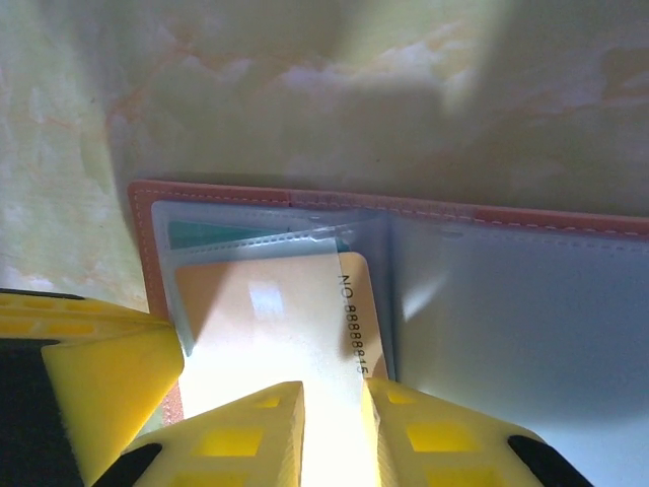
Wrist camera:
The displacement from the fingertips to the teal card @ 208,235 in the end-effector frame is 1.4 in left, 1.1 in up and 1.3 in forward.
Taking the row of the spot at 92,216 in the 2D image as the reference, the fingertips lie below it.
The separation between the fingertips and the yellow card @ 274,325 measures 1.1 in.
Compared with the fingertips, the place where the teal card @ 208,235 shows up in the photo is higher.
